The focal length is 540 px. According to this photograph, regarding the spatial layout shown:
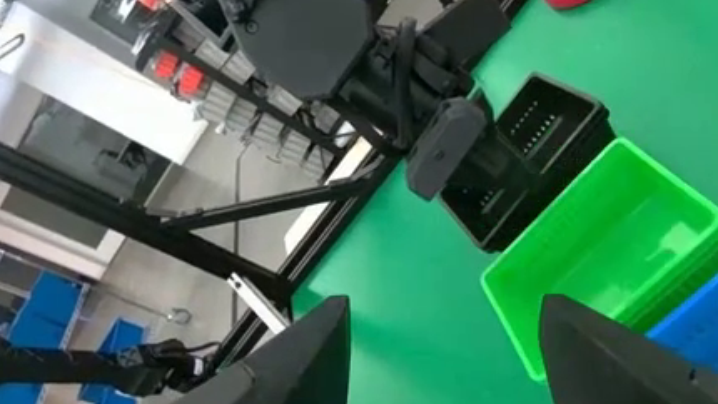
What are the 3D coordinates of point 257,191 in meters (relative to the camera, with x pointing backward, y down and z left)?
(-3.984, -0.073, 0.718)

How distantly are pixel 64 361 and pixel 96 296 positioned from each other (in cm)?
377.8

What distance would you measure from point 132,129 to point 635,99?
5.456 m

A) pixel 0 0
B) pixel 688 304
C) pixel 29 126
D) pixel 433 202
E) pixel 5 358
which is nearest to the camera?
pixel 688 304

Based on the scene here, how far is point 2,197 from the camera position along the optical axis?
5073 millimetres

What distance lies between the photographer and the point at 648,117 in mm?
457

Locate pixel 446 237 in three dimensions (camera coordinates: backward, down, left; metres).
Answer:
(-0.613, 0.041, -0.100)

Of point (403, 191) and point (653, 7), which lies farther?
point (403, 191)

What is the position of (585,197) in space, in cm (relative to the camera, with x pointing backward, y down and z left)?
(-39.9, -0.3, -17.1)

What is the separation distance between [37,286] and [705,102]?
399.5cm

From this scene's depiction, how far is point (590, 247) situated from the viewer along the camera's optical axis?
41.8 cm

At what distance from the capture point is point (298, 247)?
904 mm

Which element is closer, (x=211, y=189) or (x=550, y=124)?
(x=550, y=124)

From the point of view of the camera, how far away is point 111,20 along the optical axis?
496.9 cm

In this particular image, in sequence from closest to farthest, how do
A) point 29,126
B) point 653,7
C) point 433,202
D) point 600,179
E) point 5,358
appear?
point 600,179
point 653,7
point 433,202
point 5,358
point 29,126

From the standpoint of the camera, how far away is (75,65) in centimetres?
505.0

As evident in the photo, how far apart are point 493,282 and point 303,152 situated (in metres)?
2.490

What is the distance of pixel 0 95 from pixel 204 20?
556.8 centimetres

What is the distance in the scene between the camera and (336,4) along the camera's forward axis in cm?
28.3

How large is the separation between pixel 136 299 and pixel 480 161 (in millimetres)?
4592

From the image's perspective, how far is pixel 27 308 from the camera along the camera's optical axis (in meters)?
3.466

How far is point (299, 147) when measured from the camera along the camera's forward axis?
285.5cm

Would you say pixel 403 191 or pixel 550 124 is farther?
pixel 403 191
